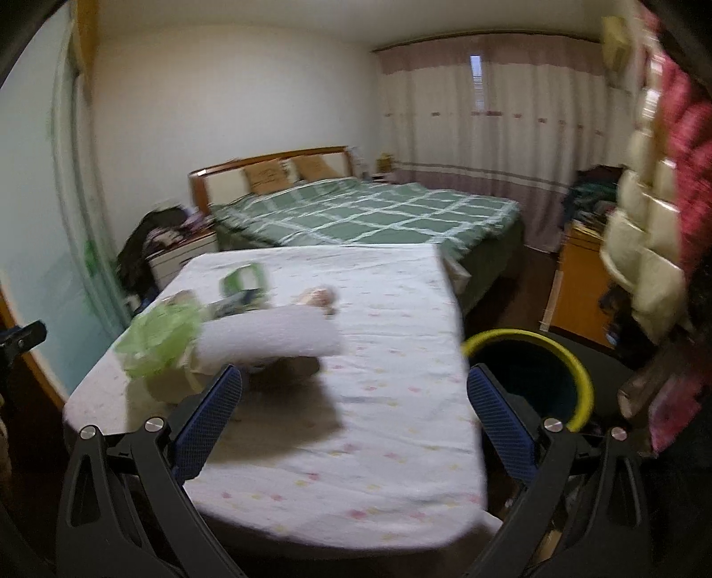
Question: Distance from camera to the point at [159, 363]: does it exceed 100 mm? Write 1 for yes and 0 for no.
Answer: 1

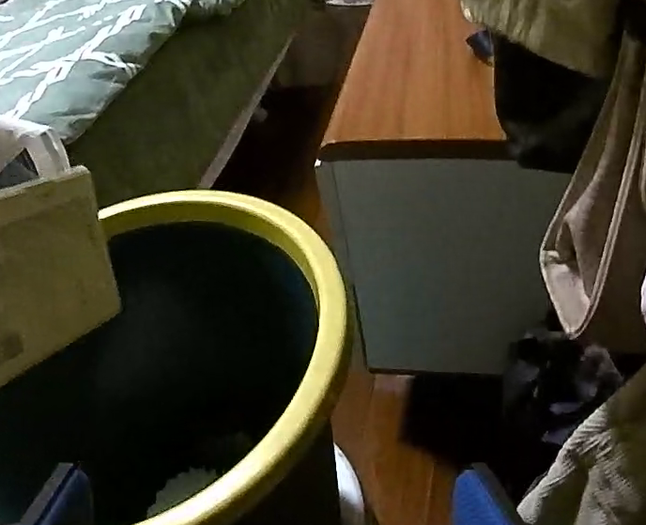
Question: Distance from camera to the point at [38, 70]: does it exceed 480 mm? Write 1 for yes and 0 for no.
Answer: 1

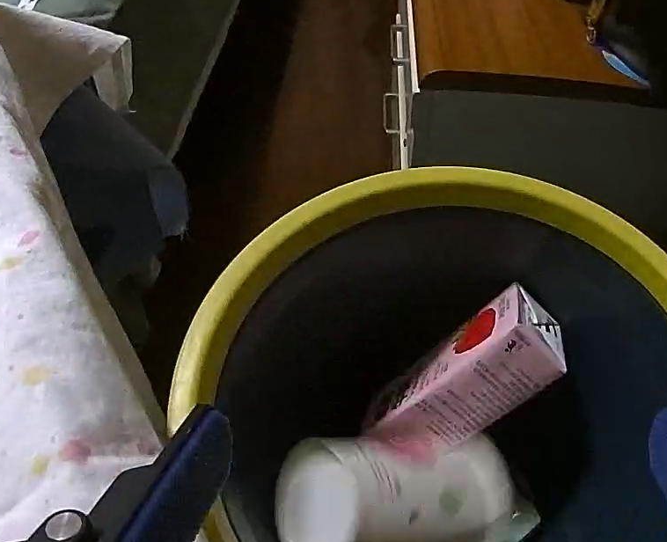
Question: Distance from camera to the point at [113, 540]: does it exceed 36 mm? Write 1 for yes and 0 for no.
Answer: 1

